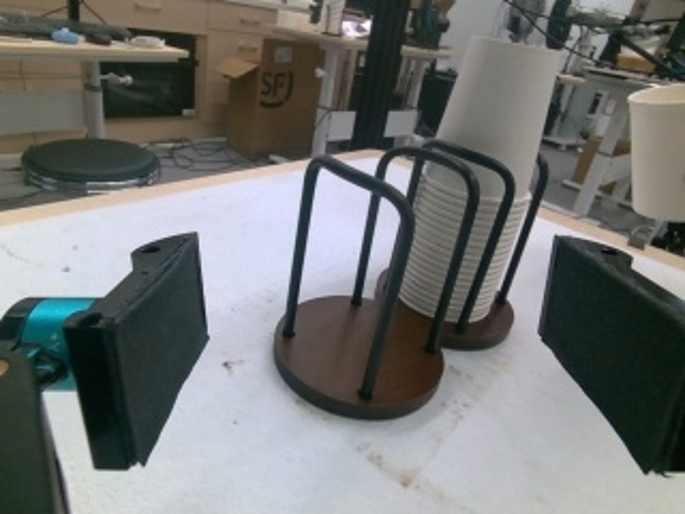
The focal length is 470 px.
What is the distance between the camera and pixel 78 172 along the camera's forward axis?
41.07 inches

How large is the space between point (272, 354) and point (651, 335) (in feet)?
0.783

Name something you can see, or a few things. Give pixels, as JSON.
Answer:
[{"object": "dark two-bay cup holder", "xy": [360, 363]}]

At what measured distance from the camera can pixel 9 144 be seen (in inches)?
80.82

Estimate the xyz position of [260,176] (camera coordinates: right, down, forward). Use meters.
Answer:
(-0.105, -0.102, 0.588)

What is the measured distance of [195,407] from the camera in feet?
0.795

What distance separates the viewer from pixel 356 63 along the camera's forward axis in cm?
283.3

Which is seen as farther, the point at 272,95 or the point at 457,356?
the point at 272,95

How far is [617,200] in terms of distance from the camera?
10.281 feet

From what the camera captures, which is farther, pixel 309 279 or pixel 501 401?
pixel 309 279

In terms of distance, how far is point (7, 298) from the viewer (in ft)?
0.963

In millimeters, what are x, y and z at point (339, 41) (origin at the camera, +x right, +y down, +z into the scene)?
(-19, -1091, 2348)

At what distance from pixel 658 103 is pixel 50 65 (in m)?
2.297

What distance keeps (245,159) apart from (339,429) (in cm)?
270.1

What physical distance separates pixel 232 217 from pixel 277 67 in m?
2.458

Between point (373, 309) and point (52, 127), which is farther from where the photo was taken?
point (52, 127)

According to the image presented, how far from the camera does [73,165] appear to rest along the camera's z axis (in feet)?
3.532

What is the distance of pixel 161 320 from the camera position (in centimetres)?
8.1
